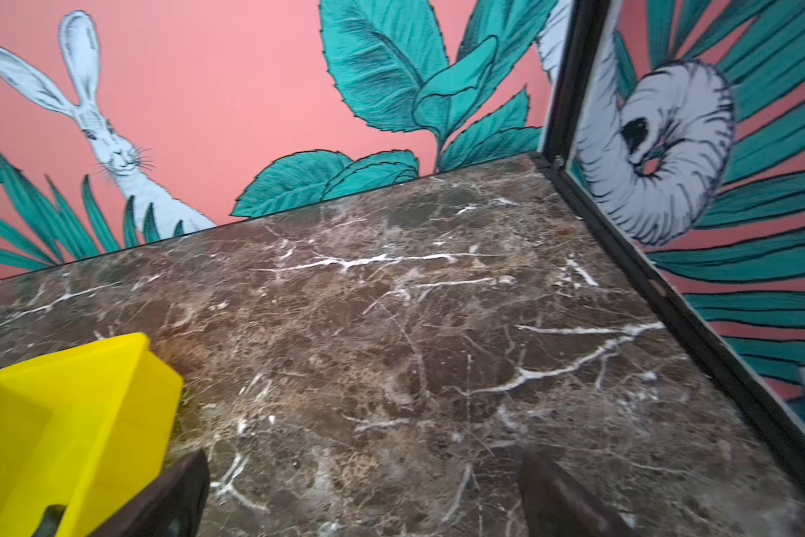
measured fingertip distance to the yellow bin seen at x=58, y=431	398 mm
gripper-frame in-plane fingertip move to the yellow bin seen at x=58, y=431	314 mm left, 184 mm down
